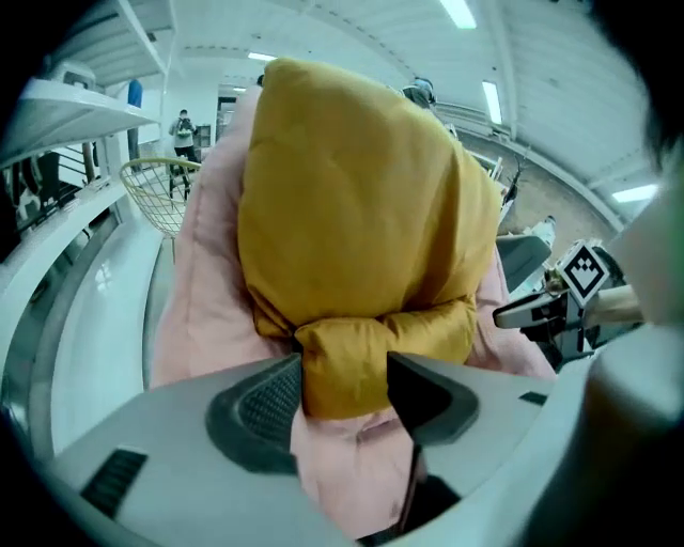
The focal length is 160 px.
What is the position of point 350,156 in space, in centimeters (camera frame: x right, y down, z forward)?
(0.8, -10.8, 12.7)

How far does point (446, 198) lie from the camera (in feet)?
0.590

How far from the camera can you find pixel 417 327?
0.713ft

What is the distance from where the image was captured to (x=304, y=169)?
12.3cm

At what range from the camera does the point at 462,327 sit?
9.45 inches

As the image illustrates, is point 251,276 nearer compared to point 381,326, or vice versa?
point 251,276

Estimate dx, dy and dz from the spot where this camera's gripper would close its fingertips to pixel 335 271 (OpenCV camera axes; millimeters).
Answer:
(-15, -57, 55)

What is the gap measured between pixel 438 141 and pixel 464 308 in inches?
10.97

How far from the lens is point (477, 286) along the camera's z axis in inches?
11.84

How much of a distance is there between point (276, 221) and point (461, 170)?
9.59 inches

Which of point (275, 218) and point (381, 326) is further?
point (381, 326)

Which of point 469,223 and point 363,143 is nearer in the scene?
point 363,143

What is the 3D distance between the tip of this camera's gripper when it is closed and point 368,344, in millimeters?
77

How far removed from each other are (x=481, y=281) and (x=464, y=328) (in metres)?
0.166

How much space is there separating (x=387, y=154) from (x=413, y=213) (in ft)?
0.225

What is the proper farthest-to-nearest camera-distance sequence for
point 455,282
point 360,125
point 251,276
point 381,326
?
point 455,282
point 381,326
point 251,276
point 360,125

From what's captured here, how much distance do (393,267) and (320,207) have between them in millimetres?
106

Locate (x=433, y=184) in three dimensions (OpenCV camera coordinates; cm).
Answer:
(11.0, -10.9, 16.3)

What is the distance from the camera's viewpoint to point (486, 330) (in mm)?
277

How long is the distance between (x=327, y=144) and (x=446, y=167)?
15.0cm

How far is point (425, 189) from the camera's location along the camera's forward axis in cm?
16.1

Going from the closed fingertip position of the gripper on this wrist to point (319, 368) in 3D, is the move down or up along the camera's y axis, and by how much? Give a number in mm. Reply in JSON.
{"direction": "down", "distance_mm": 48}

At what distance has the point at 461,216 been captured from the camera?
190mm

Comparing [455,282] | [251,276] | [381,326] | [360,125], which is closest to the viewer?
[360,125]

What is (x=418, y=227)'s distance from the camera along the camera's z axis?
178 mm

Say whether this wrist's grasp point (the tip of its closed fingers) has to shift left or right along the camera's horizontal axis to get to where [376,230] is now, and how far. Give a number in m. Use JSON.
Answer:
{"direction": "right", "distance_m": 0.028}

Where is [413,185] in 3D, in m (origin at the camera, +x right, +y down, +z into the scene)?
(0.077, -0.097, 0.152)
